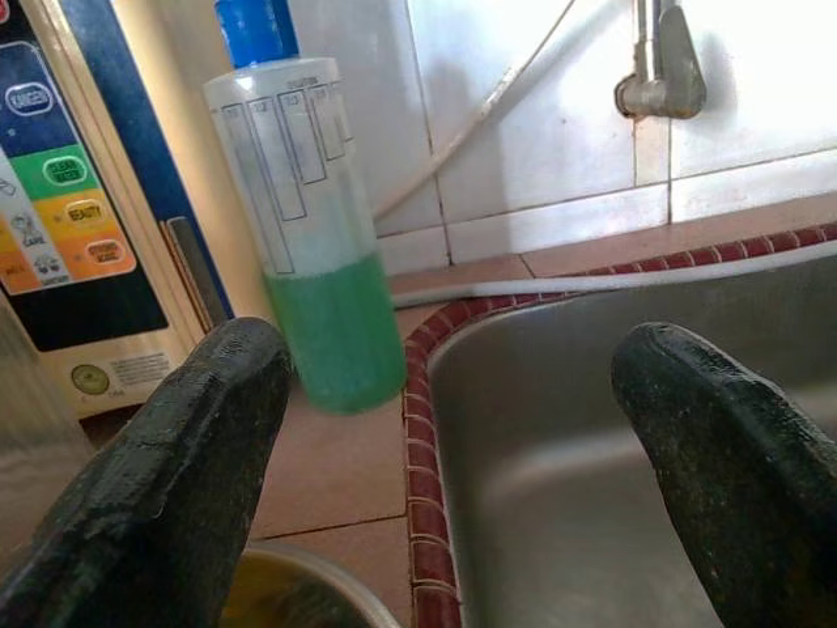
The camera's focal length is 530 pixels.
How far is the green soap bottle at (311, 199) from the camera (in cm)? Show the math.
Real span: about 5.3 cm
Edge pixels: (249, 217), (361, 186)
Span in the image = sqrt((361 - 249)^2 + (217 - 186)^2) = 116 px
Distance from the camera = focal length * real span / span in the image = 530 * 5.3 / 116 = 24.2 cm
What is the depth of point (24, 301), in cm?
24.8
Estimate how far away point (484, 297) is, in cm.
38.2
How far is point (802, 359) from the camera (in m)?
0.400
